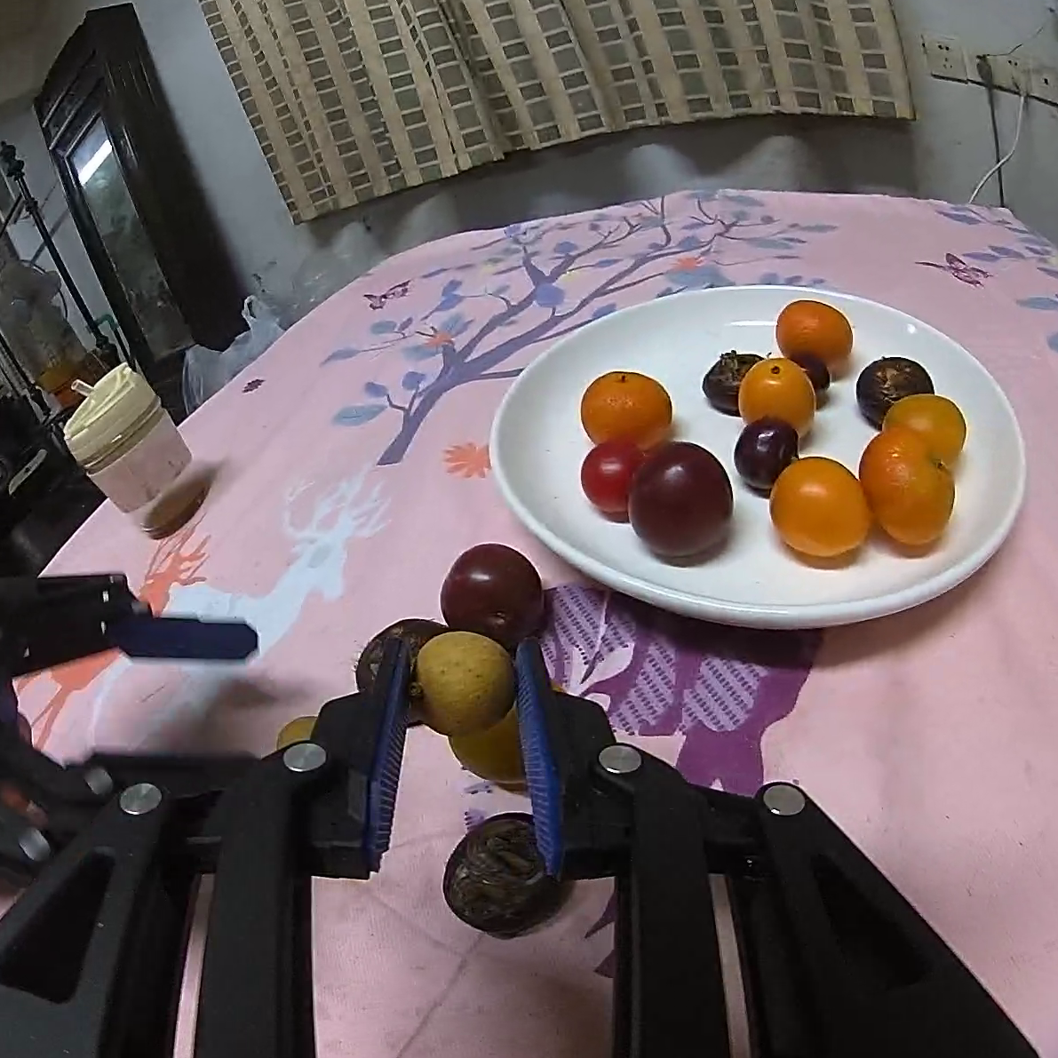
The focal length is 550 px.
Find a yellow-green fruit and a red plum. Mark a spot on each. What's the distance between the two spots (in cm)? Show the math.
Yellow-green fruit: pixel (465, 683), depth ≈ 10.9 cm
Red plum: pixel (490, 592), depth ≈ 19.0 cm
Offset in the image plane ≈ 1.2 cm
Depth offset = 19.0 - 10.9 = 8.1 cm
Total distance = sqrt(offset in the image plane^2 + depth offset^2) = sqrt(1.2^2 + 8.1^2) = 8.2 cm
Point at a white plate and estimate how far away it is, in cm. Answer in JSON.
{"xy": [548, 481], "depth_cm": 24.8}
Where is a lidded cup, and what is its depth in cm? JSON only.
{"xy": [128, 449], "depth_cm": 33.9}
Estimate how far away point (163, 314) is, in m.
1.514
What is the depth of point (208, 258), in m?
1.420
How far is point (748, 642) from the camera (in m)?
0.166
